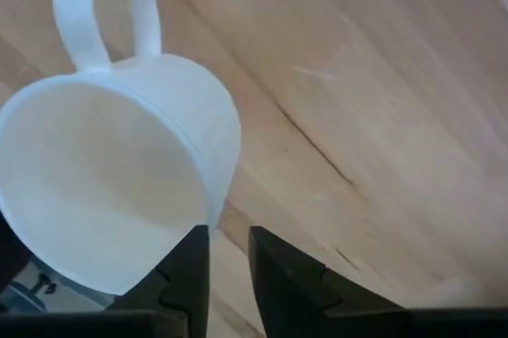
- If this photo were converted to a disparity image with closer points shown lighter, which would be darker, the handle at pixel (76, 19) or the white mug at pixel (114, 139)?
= the white mug
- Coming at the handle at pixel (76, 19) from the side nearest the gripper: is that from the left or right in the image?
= right
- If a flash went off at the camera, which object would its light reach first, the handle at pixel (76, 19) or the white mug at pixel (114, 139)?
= the handle
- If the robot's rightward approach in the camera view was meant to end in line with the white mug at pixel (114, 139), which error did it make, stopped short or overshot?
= overshot
